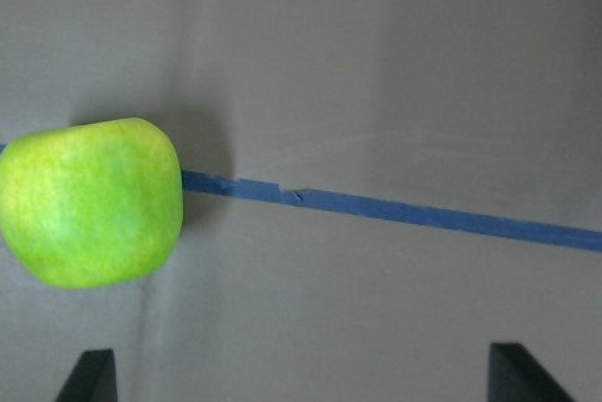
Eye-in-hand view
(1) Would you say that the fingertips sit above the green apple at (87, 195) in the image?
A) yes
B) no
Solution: B)
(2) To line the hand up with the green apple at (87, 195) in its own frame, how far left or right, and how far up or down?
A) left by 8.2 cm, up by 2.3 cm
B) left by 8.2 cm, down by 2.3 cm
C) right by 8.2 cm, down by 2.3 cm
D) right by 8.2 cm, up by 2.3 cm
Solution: A)
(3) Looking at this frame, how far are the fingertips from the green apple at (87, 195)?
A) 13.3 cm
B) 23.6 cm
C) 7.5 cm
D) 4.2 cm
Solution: A)
